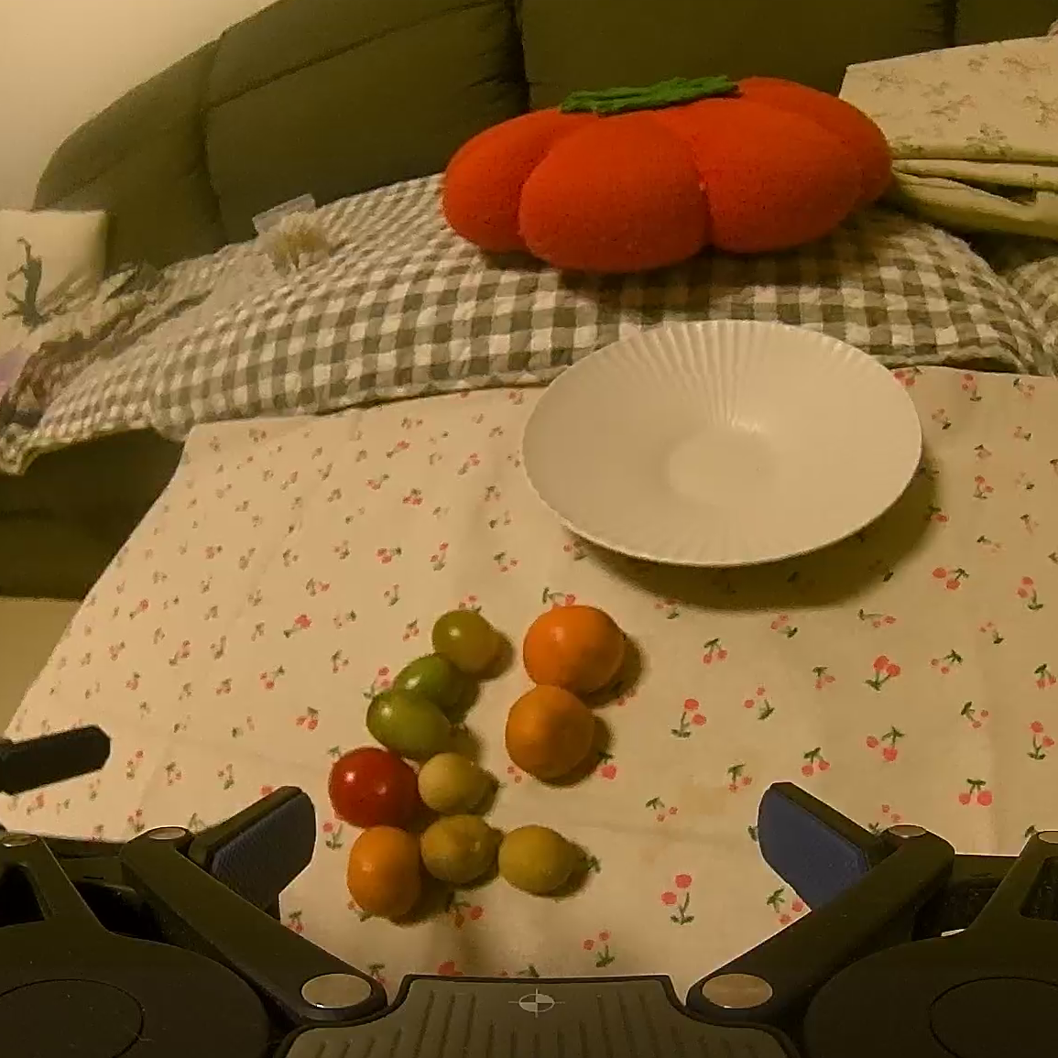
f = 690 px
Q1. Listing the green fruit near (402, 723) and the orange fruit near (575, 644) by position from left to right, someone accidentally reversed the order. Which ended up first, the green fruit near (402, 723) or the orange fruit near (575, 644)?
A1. the orange fruit

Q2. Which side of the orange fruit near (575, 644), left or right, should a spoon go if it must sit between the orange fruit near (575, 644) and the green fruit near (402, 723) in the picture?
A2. left

